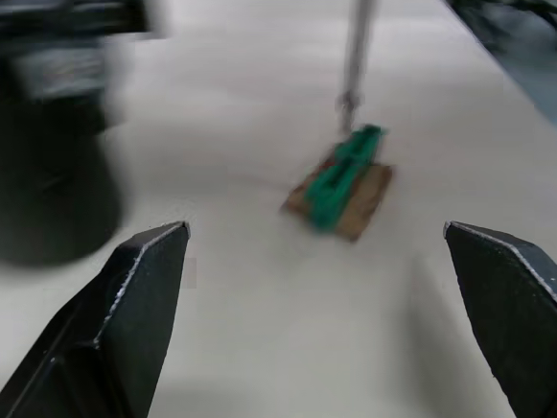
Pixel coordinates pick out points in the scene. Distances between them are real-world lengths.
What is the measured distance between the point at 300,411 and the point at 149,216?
0.073 meters

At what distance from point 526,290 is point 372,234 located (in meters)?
0.054

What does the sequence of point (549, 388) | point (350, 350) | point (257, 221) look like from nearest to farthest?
1. point (549, 388)
2. point (350, 350)
3. point (257, 221)

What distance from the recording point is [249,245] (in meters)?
0.113

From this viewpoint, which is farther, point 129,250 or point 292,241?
point 292,241

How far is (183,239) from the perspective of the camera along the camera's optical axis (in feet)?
0.328

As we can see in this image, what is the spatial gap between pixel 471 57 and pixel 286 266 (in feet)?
0.601

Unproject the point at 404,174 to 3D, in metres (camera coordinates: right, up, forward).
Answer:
(0.046, 0.013, 0.137)

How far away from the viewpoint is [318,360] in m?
0.089

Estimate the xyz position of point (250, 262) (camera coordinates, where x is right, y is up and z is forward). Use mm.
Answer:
(-8, -15, 109)

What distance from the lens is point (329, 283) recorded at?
10.5cm

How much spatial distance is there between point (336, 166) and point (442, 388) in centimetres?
7.2

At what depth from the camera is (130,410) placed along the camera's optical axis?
65mm

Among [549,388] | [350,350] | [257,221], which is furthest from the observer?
[257,221]

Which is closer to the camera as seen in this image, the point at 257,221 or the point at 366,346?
the point at 366,346

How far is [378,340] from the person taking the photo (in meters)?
0.093

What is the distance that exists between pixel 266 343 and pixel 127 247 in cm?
4.0

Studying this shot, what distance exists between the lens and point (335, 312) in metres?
0.099

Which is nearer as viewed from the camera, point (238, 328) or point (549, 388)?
point (549, 388)

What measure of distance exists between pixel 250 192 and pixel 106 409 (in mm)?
80

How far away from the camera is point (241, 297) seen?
9.9 cm

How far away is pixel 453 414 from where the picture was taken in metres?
0.081

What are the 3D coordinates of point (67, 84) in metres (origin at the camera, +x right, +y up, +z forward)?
(-0.044, 0.026, 0.079)
